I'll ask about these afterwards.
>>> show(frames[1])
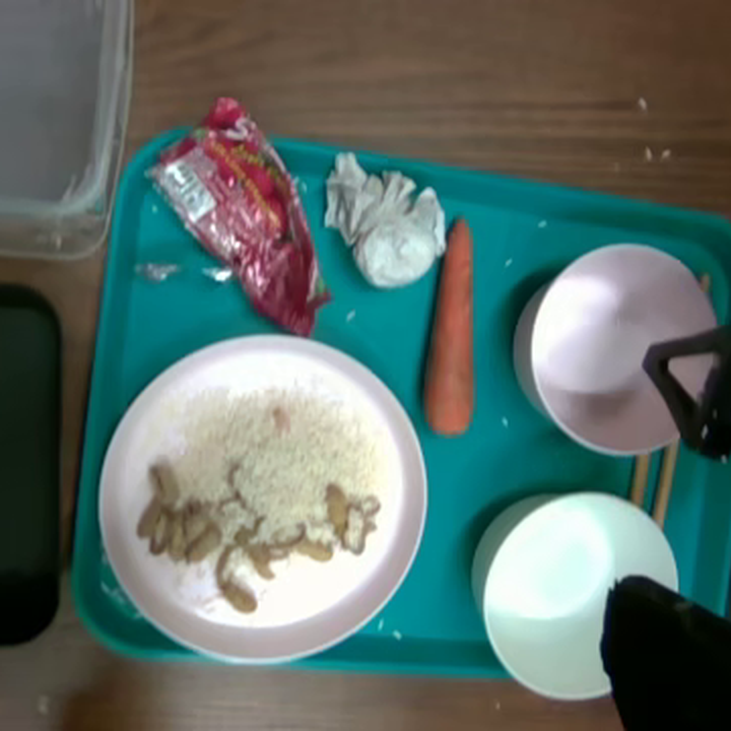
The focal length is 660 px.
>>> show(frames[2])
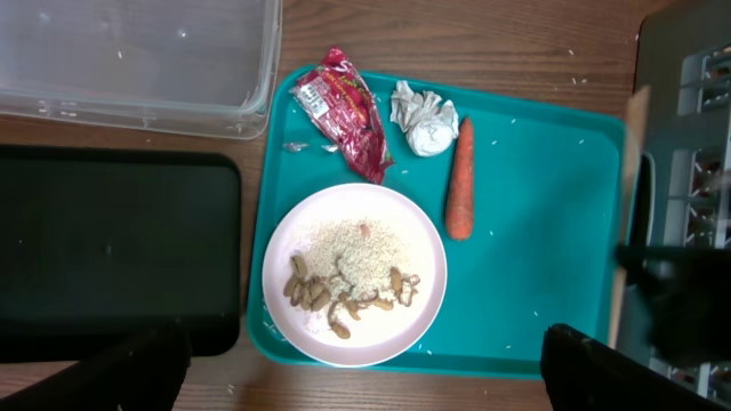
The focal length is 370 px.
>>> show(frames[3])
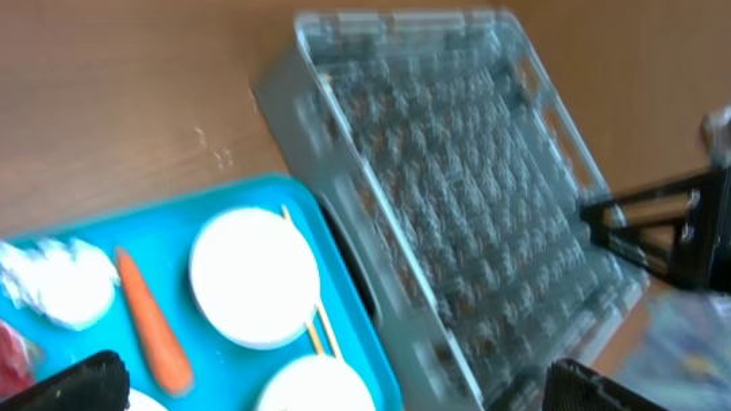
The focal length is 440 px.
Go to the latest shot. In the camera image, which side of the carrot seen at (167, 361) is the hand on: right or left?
Right
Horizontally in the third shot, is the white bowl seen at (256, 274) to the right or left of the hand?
Left
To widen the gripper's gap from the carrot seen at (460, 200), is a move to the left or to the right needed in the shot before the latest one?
Left
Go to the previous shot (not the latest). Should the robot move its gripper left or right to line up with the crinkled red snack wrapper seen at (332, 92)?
Left
